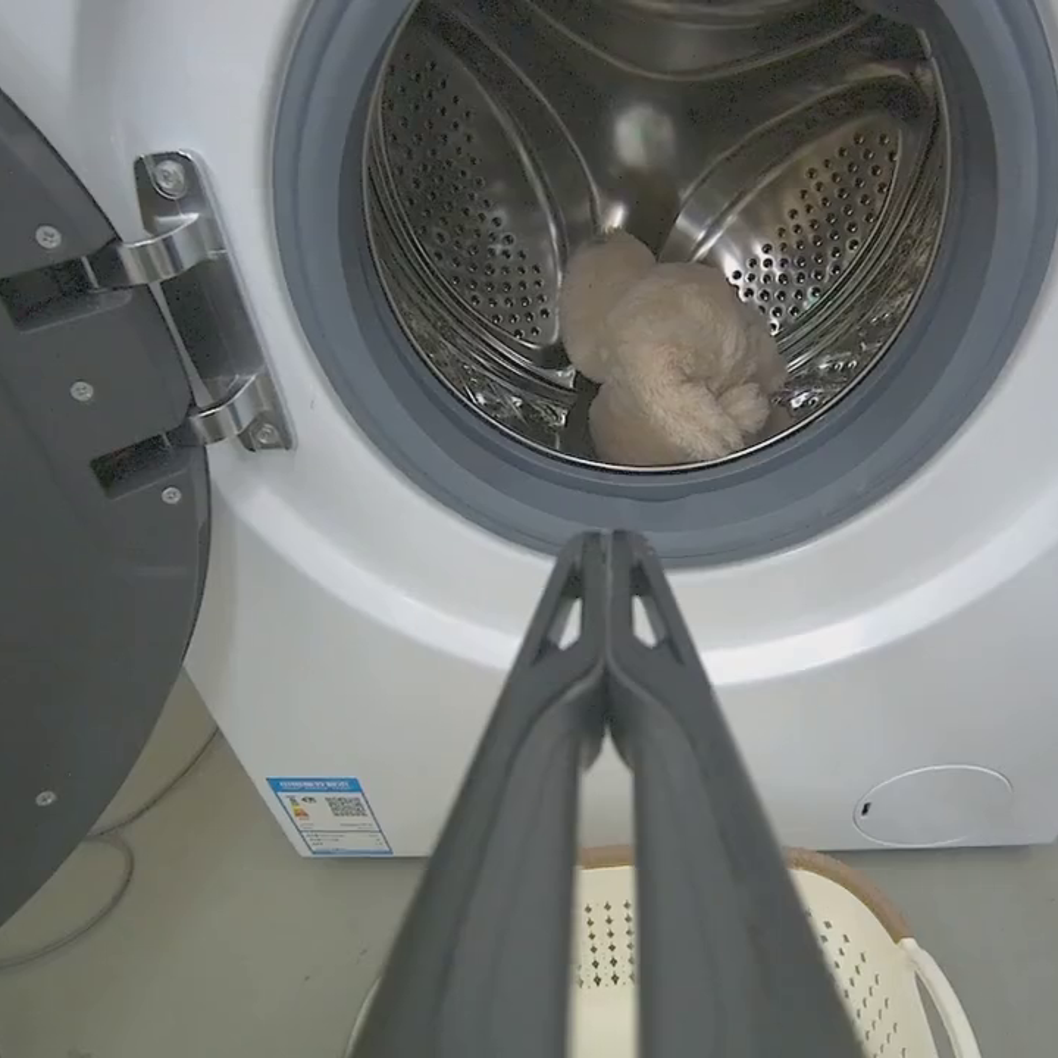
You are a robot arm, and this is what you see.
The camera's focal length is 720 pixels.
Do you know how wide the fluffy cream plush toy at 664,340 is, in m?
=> The true width of the fluffy cream plush toy at 664,340 is 0.137m.
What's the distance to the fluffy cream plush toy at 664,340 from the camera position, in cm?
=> The depth of the fluffy cream plush toy at 664,340 is 46.0cm.
